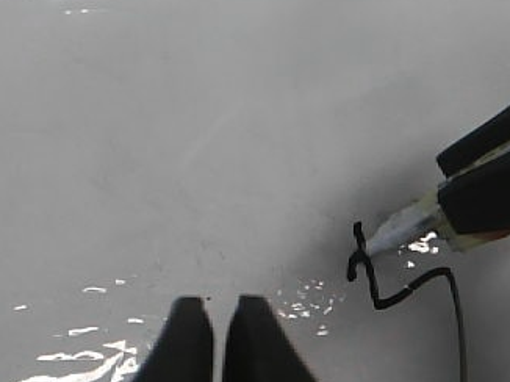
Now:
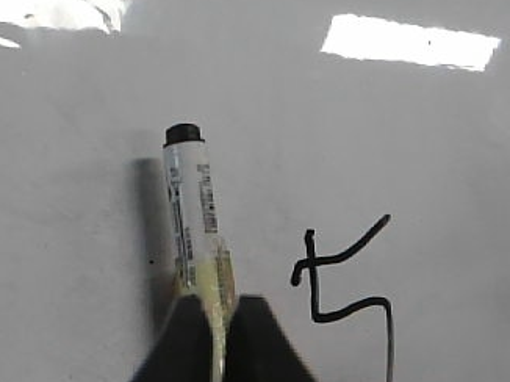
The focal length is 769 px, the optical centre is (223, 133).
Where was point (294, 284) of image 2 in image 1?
[351, 279]
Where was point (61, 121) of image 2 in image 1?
[99, 187]
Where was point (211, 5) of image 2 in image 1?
[222, 27]
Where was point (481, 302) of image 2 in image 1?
out of view
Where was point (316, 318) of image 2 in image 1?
[378, 305]
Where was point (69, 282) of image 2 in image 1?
[136, 335]
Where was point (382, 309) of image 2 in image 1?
[444, 278]
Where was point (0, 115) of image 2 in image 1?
[42, 197]
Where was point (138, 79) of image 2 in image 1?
[163, 124]
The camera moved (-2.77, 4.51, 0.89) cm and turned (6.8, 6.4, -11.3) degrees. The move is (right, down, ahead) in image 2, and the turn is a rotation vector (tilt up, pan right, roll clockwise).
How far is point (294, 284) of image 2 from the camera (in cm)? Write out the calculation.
Same point in image 1: (351, 279)
Lens distortion: small
Without the rotation = (351, 279) rotated by (-6.8, -6.4, 11.3) degrees = (226, 388)
Parallax in y = 388 - 284 = 104 px
Pixels from centre = 388 - 133 = 255 px
Depth = (focal length × move down - pixels from centre × move ahead) / parallax = (769 × 4.51 - 255 × 0.89) / 104 = (3468.19 - 226.95) / 104 = 3241.24 / 104 = 31.2 cm
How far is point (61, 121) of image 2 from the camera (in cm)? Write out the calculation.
Same point in image 1: (99, 187)
Lens distortion: small
Without the rotation = (99, 187) rotated by (-6.8, -6.4, 11.3) degrees = (-11, 247)
Parallax in y = 247 - 121 = 126 px
Pixels from centre = 247 - 133 = 114 px
Depth = (focal length × move down - pixels from centre × move ahead) / parallax = (769 × 4.51 - 114 × 0.89) / 126 = (3468.19 - 101.46) / 126 = 3366.73 / 126 = 26.7 cm
